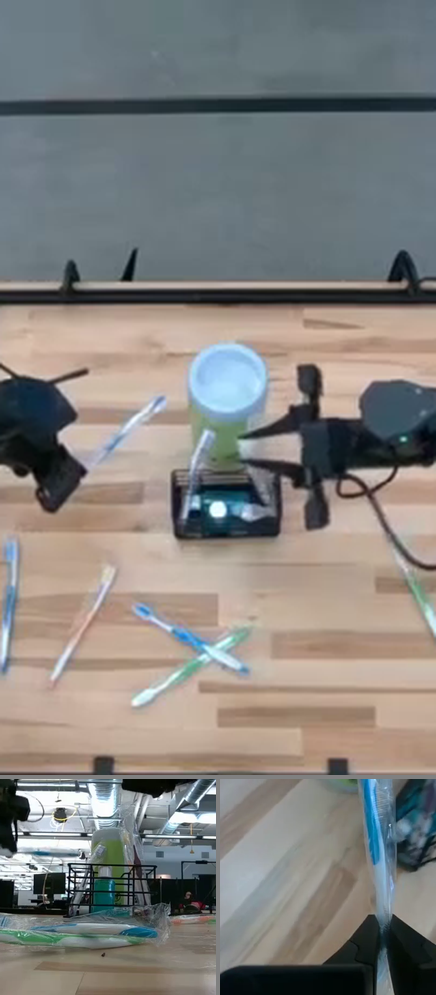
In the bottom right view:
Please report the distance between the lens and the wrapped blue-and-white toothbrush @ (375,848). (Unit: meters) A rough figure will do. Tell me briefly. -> Approximately 0.10 m.
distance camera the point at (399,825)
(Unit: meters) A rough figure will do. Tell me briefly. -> Depth: 0.24 m.
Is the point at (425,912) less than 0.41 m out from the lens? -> Yes.
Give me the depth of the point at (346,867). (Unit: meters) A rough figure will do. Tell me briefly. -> Approximately 0.25 m.
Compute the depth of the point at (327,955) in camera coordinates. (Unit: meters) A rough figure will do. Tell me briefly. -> 0.23 m from the camera.
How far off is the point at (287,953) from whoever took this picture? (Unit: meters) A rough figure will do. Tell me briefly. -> Roughly 0.23 m from the viewpoint.
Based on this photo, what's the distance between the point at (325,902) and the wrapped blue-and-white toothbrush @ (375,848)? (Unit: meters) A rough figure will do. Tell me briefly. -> Roughly 0.15 m in a straight line.
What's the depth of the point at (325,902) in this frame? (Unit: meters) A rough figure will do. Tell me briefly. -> Roughly 0.24 m from the viewpoint.
